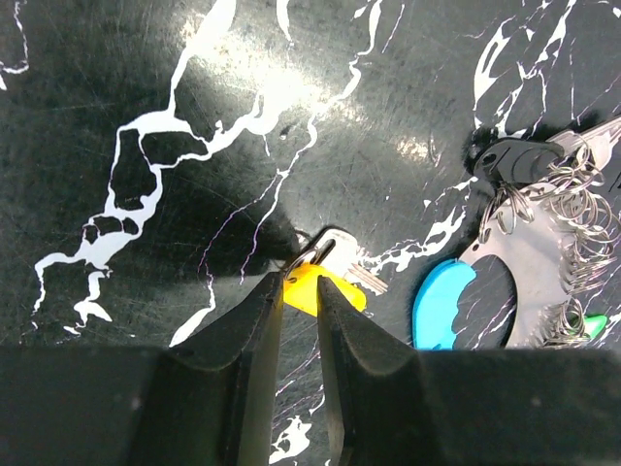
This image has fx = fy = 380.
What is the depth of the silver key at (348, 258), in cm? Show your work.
Physical size ~ 1.8 cm
Edges: (342, 277), (356, 239)
Size in pixels = sqrt((356 - 342)**2 + (277 - 239)**2) = 40 px
Depth = focal length * physical size / size in pixels = 380 * 1.8 / 40 = 17.1 cm
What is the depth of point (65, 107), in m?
0.102
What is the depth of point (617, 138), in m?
0.192
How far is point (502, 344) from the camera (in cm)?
26.1
